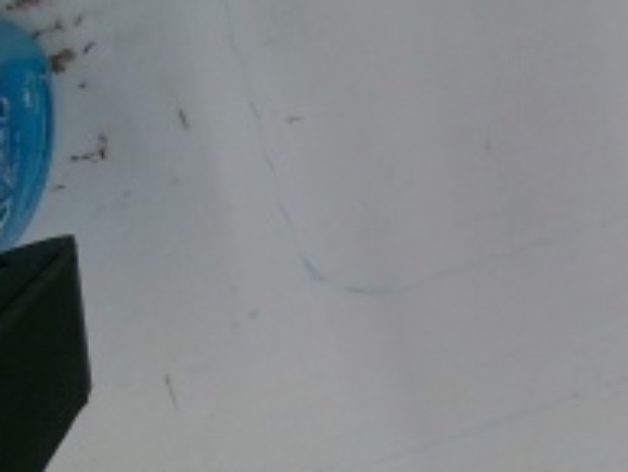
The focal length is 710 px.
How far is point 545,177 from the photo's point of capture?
0.27m

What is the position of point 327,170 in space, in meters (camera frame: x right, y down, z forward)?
(0.005, -0.024, 0.263)

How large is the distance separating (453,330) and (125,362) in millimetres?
130

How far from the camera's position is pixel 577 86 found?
26.3 centimetres

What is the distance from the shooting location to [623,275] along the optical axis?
0.937 feet

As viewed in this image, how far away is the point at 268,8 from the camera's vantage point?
0.807 feet

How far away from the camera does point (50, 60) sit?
244 millimetres

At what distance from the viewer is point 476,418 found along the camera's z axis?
297mm

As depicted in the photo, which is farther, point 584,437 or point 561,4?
point 584,437

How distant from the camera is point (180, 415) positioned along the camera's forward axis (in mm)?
283

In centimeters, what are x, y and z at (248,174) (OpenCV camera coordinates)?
(-2.4, -2.3, 26.1)

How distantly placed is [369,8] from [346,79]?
0.086 feet

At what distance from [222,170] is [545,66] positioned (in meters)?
0.12

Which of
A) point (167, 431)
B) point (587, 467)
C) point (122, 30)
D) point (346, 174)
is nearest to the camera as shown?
point (122, 30)

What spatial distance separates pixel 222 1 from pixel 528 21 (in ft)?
0.36

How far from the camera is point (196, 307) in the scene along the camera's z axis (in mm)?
272

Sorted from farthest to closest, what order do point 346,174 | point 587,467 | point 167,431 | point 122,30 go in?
1. point 587,467
2. point 167,431
3. point 346,174
4. point 122,30

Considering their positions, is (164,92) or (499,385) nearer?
(164,92)

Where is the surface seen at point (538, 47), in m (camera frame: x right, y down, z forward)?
(0.083, -0.070, 0.258)

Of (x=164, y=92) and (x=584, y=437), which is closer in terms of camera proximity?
(x=164, y=92)

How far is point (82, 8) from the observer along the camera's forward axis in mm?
241

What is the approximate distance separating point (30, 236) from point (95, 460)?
95 mm

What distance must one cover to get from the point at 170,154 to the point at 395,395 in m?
0.13
